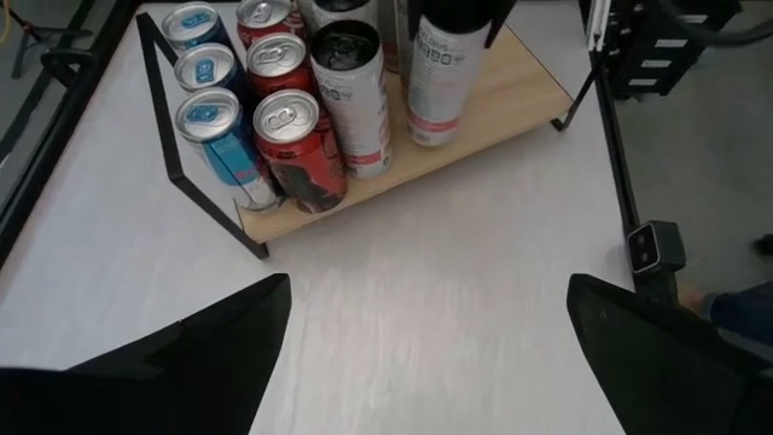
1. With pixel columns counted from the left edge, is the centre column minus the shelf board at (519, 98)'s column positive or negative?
Negative
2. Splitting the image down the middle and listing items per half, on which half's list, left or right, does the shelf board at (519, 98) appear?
Right
